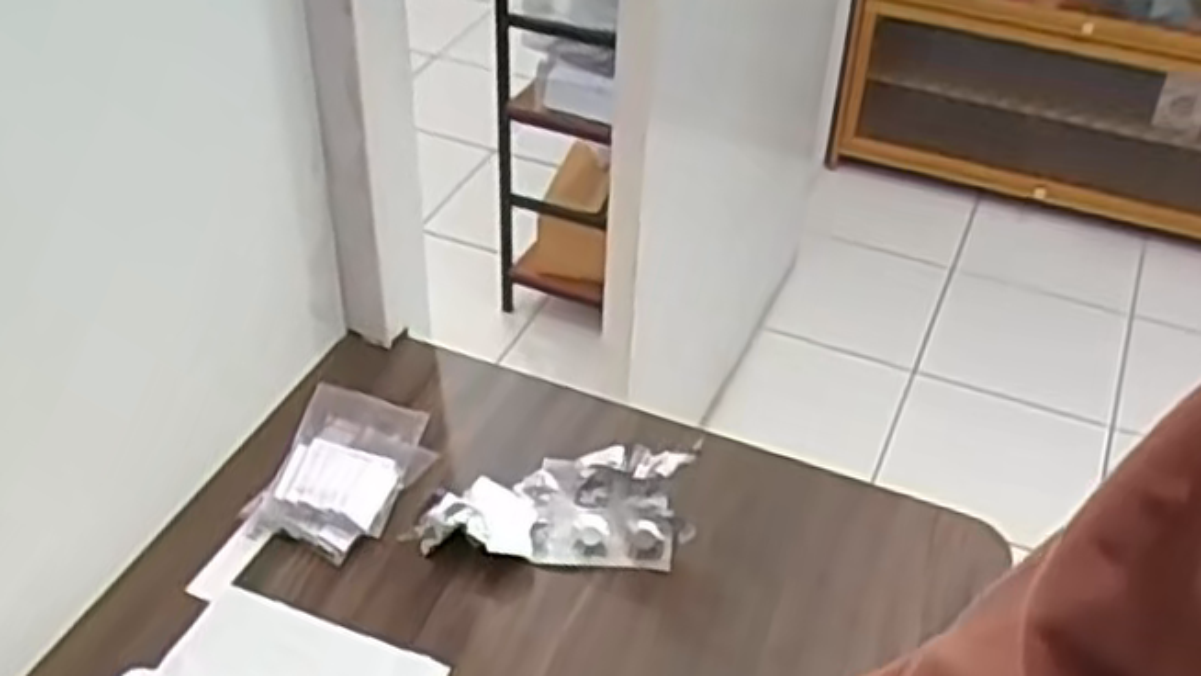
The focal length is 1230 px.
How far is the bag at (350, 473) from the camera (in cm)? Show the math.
Edges: (424, 411), (333, 562)
Actual size ≈ 10.4 cm
Apparent size = √((424 - 333)² + (562 - 411)²) = 176 px
Depth = focal length × actual size / apparent size = 1230 × 10.4 / 176 = 72.7 cm
